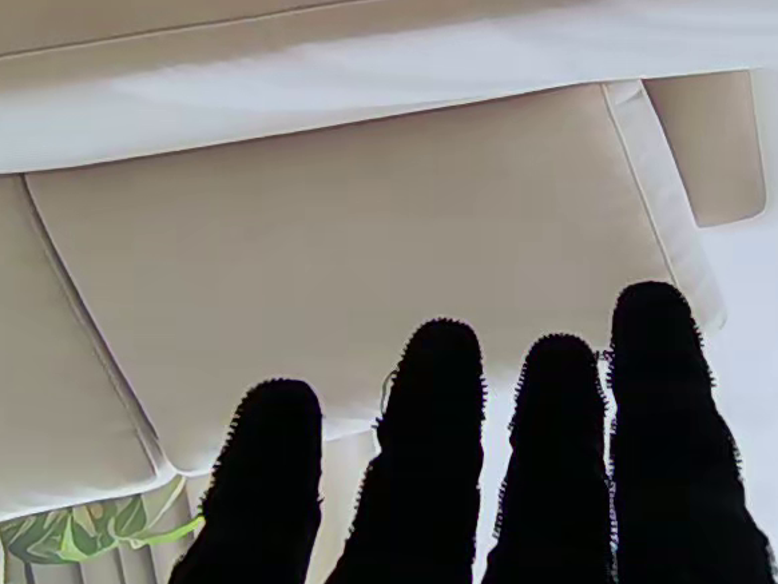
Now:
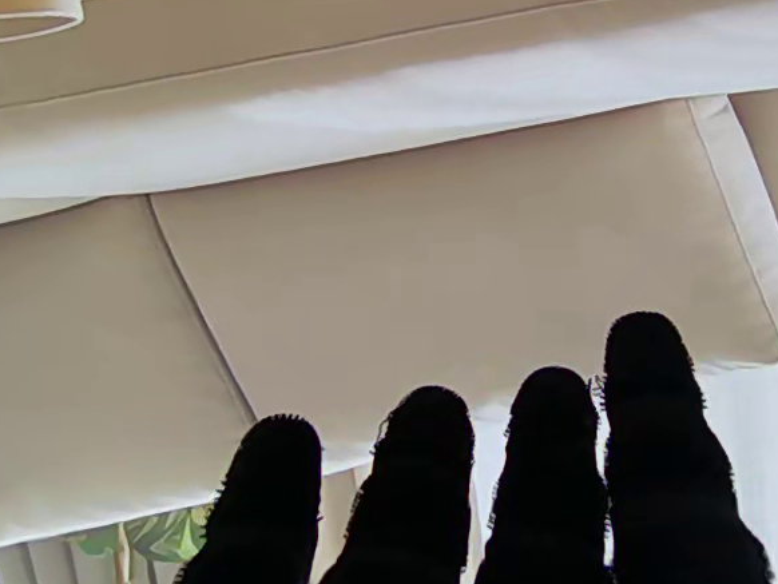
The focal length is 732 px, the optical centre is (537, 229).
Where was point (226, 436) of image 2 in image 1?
[111, 429]
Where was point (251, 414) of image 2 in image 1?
[138, 403]
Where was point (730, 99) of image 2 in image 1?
[644, 84]
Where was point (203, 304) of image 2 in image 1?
[85, 290]
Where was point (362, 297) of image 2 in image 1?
[260, 284]
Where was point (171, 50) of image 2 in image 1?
[48, 19]
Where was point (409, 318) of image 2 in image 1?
[310, 306]
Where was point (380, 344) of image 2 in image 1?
[278, 333]
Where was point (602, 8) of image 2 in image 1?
out of view
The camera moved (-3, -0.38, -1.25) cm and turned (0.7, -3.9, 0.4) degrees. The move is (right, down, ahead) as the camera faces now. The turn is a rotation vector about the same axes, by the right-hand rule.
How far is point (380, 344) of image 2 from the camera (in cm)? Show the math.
In image 1: (278, 333)
Lens distortion: small
With the camera's turn undone = (278, 333) rotated by (-0.7, 3.9, -0.4) degrees = (333, 341)
Shift in x = 333 - 380 = -47 px
Pixels from centre = 333 - 537 = -204 px
Depth = (focal length * move right - pixels from centre * move ahead) / shift = (732 * (-3) - (-204) * (-1.25)) / (-47) = (-2196 - 255) / (-47) = -2451 / (-47) = 52.1 cm
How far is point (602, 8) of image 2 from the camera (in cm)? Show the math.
In image 1: out of view, so can't triangulate
Depth by eye ~ 54.0 cm
